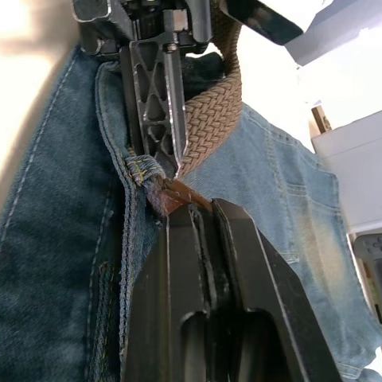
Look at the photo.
> How far is the denim shorts near column 34, row 263 from where the picture was taken? [mm] Just the number.
107
> What is the depth value of the spot at column 370, row 249? [mm] Just the number.
521
> Depth to the spot at column 163, row 239, please. [mm] Just the number.
70
